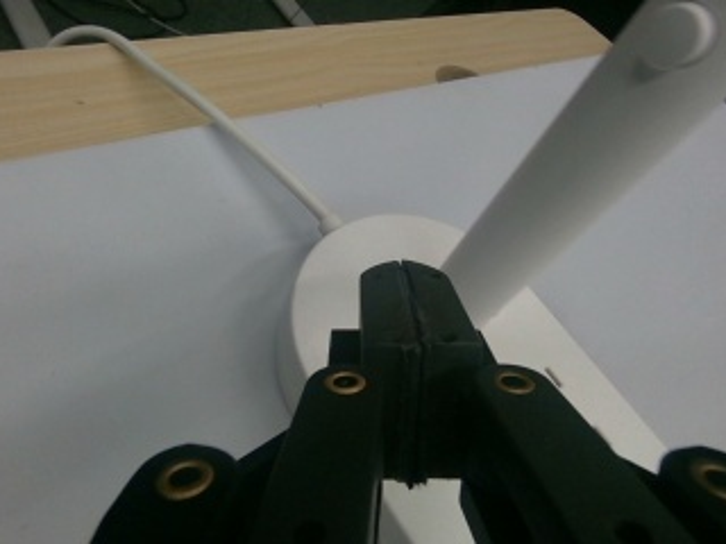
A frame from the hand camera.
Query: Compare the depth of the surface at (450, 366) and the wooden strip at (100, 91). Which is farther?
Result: The wooden strip at (100, 91)
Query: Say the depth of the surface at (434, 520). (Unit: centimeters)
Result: 13.5 centimeters
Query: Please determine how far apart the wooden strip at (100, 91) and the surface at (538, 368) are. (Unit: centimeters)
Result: 24.0 centimeters
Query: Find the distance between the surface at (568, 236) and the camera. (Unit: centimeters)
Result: 11.5 centimeters
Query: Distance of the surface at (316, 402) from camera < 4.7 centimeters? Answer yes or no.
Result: No
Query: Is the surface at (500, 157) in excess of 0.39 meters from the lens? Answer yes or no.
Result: No
